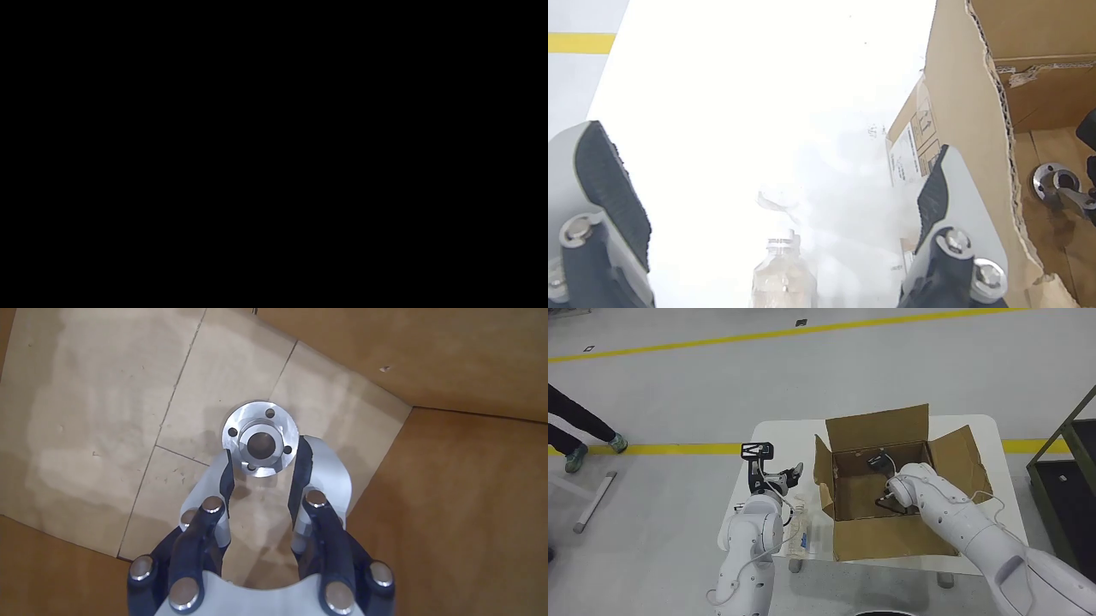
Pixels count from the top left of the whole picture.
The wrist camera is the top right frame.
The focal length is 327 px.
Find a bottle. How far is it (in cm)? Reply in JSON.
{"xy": [779, 293], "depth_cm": 32.7}
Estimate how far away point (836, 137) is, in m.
0.422
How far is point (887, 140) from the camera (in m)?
0.410
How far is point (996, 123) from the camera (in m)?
0.142
